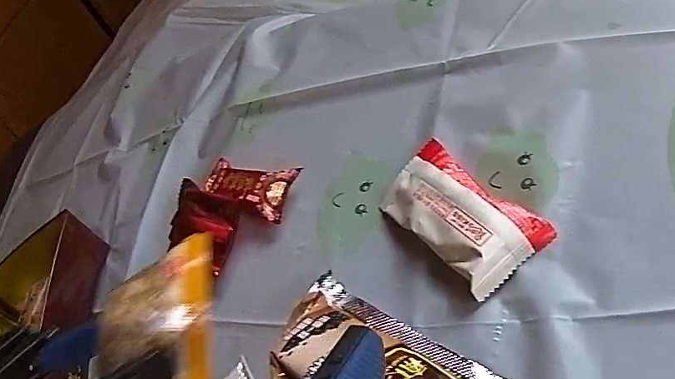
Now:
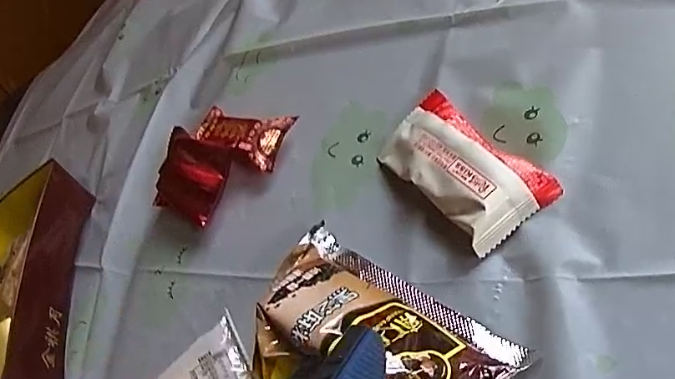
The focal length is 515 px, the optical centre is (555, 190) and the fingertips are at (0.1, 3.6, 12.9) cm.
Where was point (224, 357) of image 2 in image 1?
out of view
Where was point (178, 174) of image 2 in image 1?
[189, 227]
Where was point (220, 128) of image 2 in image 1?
[228, 180]
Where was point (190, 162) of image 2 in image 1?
[201, 214]
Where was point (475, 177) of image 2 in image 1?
[472, 225]
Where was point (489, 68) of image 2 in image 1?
[483, 115]
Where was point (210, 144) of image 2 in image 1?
[219, 197]
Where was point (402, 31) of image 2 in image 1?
[398, 79]
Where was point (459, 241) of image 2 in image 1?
[459, 287]
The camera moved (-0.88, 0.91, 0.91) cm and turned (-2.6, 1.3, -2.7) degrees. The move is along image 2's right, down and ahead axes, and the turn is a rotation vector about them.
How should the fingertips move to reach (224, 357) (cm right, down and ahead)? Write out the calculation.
Same point in image 1: out of view, so can't triangulate
Estimated depth ≈ 19.2 cm
Right of the camera ≈ -15.3 cm
Down from the camera ≈ 7.7 cm
Offset = (right, down, depth) - fingertips = (-15.3, 7.7, 19.2) - (0.1, 3.6, 12.9) = (-15.4, 4.1, 6.3) cm
Between the fingers? no
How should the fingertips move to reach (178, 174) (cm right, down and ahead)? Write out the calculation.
Same point in image 1: (189, 227)
Lens distortion: too large to triangulate
Estimated depth ≈ 23.8 cm
Right of the camera ≈ -21.7 cm
Down from the camera ≈ -0.9 cm
Offset = (right, down, depth) - fingertips = (-21.7, -0.9, 23.8) - (0.1, 3.6, 12.9) = (-21.8, -4.5, 10.9) cm
Between the fingers? no
